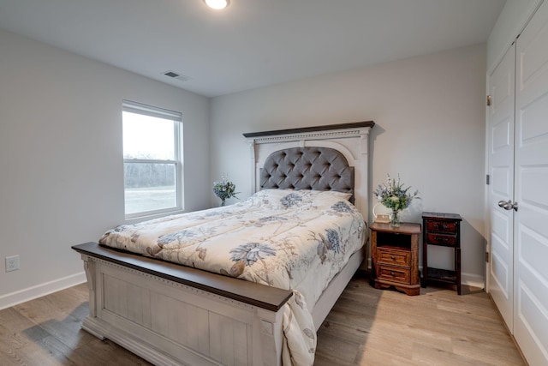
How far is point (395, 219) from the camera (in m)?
2.68
